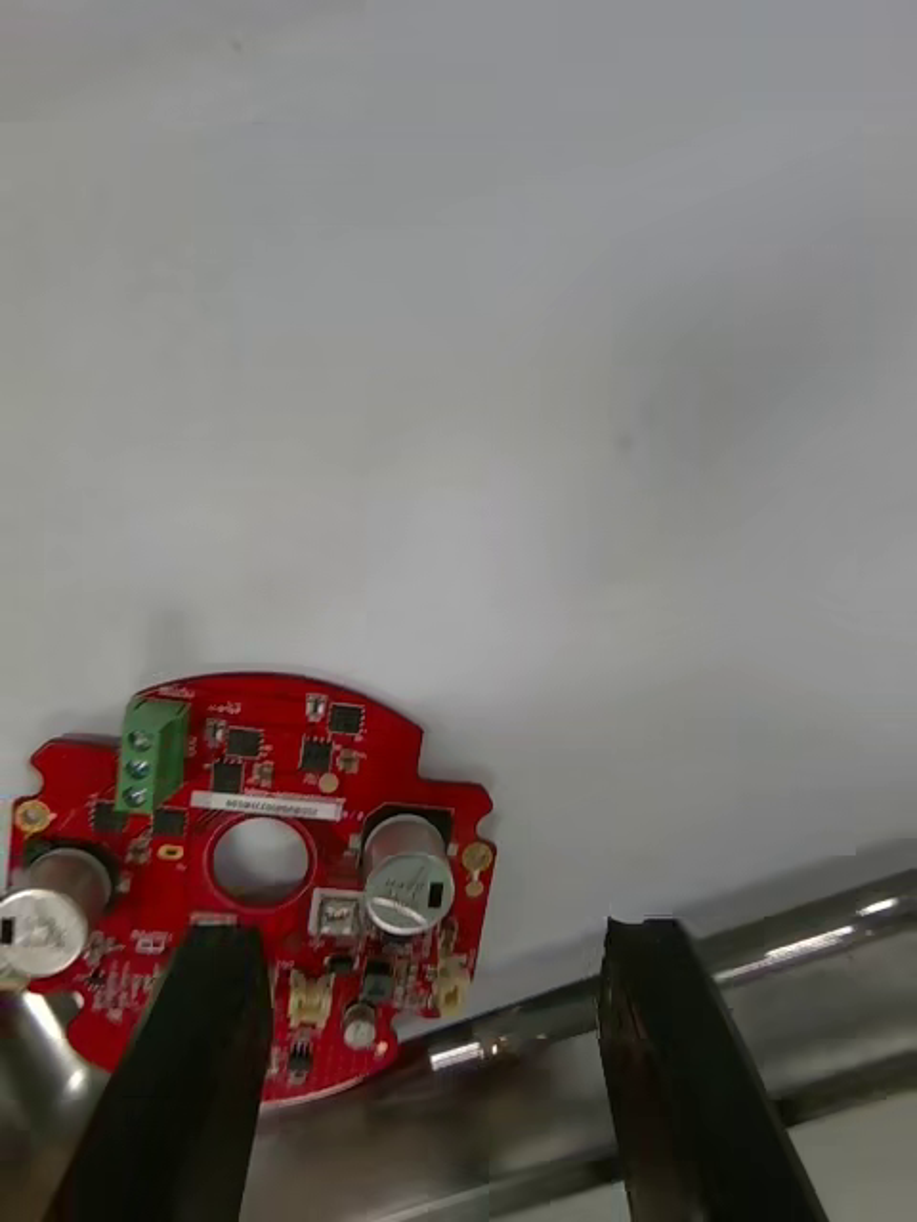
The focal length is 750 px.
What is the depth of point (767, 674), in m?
0.148
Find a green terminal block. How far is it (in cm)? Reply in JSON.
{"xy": [153, 745], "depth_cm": 12.3}
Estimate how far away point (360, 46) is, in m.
0.110
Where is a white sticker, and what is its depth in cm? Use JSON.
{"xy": [237, 804], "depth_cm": 13.8}
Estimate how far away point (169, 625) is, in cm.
13.2
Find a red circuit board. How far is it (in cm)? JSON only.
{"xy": [157, 888], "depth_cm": 13.9}
